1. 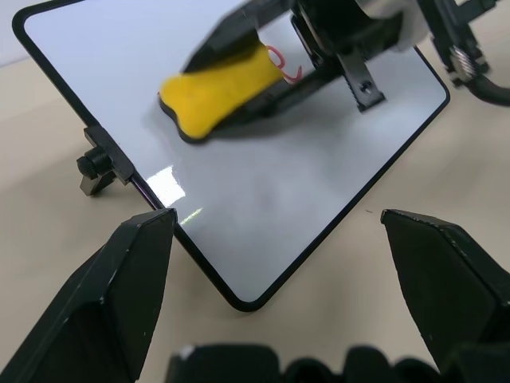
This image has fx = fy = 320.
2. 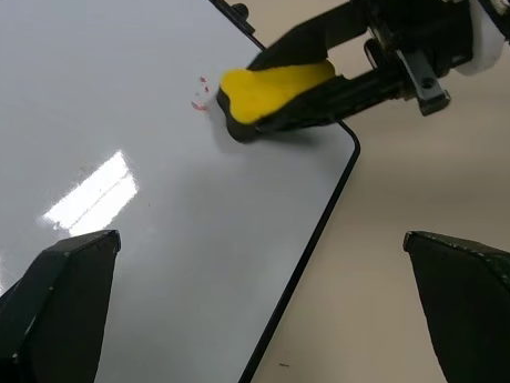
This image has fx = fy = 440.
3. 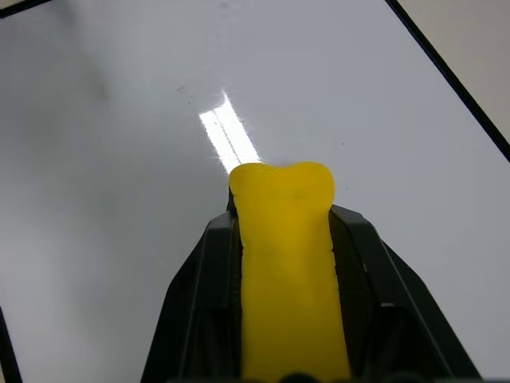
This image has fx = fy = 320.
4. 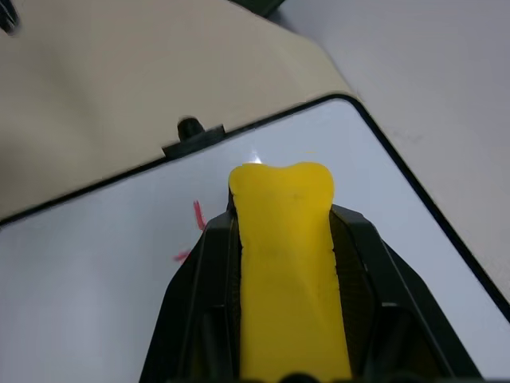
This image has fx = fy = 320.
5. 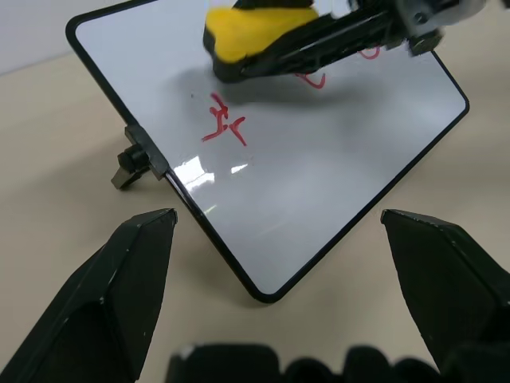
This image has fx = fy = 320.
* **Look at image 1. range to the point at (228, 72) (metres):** 0.169
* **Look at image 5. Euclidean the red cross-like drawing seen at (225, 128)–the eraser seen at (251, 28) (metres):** 0.057
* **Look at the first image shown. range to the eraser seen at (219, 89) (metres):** 0.167
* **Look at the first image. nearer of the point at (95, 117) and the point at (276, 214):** point at (95, 117)
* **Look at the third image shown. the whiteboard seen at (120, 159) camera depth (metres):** 0.126
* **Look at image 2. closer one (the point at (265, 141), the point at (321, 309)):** point at (321, 309)
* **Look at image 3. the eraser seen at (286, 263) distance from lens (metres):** 0.081
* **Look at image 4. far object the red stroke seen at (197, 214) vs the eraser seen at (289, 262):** red stroke
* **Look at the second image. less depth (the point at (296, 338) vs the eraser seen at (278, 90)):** point at (296, 338)
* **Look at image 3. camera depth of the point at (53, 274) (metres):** 0.112
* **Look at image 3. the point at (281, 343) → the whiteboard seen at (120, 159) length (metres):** 0.094
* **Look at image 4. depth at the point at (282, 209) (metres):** 0.094
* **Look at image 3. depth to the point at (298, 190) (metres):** 0.095
